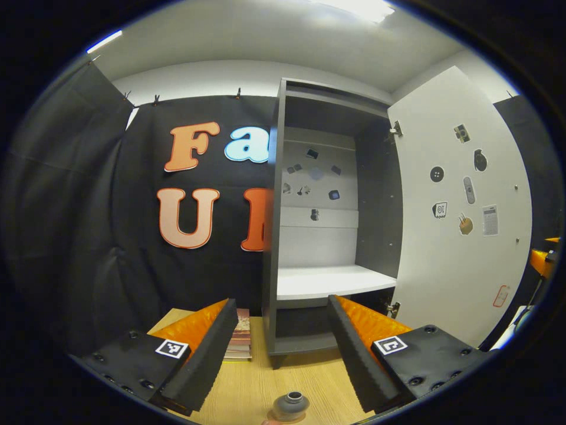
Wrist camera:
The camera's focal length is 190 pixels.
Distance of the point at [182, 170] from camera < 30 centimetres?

no

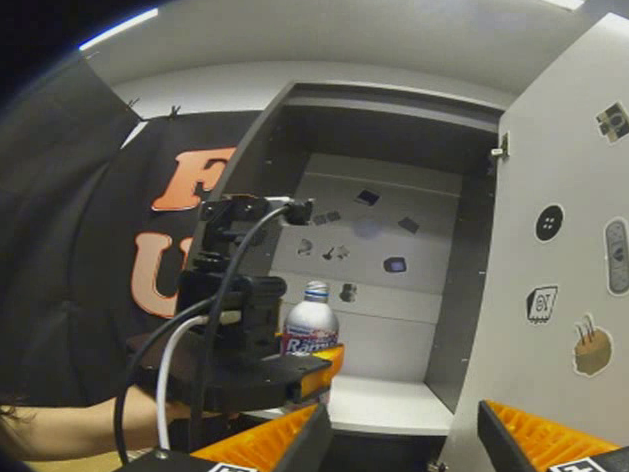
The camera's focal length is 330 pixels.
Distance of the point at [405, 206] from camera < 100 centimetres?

yes

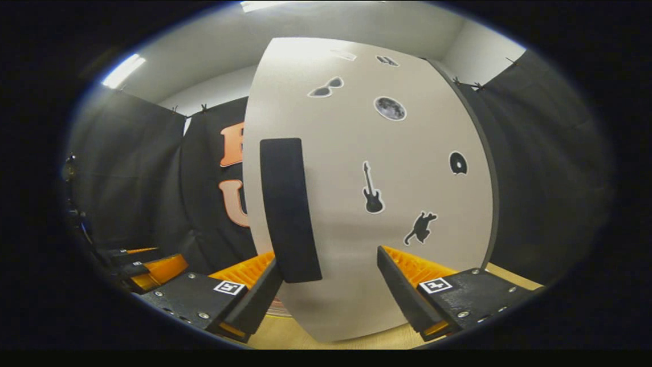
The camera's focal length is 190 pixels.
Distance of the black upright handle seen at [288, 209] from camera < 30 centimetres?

yes

